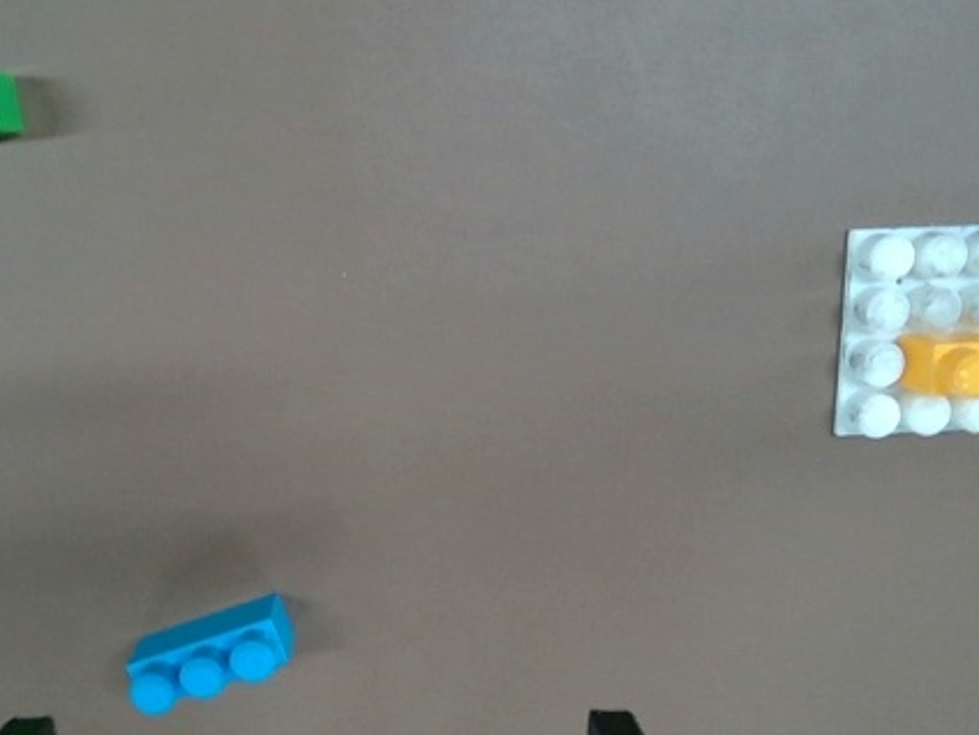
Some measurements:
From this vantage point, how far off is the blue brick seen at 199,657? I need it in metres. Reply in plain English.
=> Seen from the camera, the blue brick seen at 199,657 lies at a depth of 0.53 metres.
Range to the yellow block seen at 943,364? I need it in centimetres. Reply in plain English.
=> The range from the camera to the yellow block seen at 943,364 is 50 centimetres.
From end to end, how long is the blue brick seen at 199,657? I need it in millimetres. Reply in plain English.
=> Lengthwise, the blue brick seen at 199,657 comes in at around 98 millimetres.
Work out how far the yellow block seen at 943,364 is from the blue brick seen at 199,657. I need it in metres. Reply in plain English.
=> The yellow block seen at 943,364 and the blue brick seen at 199,657 are 0.46 metres apart.
